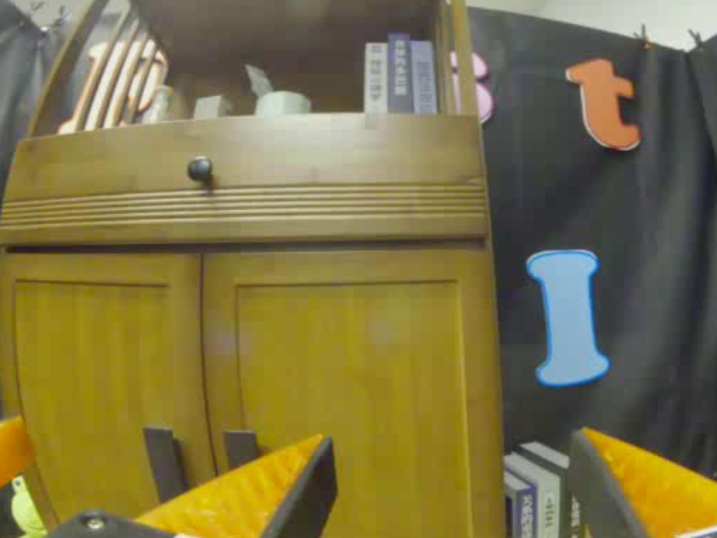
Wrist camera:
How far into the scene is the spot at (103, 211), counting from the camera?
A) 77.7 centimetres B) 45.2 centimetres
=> B)
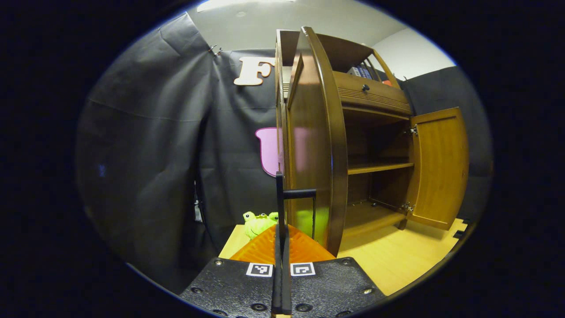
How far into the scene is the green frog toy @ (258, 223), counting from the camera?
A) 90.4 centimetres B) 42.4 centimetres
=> B)
